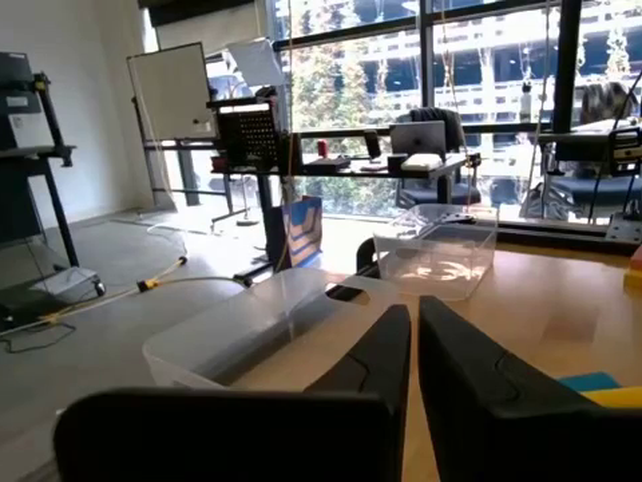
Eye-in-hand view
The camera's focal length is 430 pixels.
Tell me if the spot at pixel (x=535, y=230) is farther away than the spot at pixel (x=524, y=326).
Yep
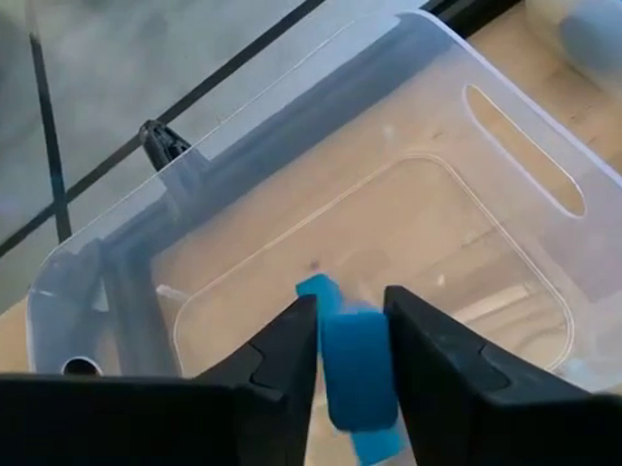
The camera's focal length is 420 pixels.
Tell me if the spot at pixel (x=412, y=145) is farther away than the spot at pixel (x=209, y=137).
Yep
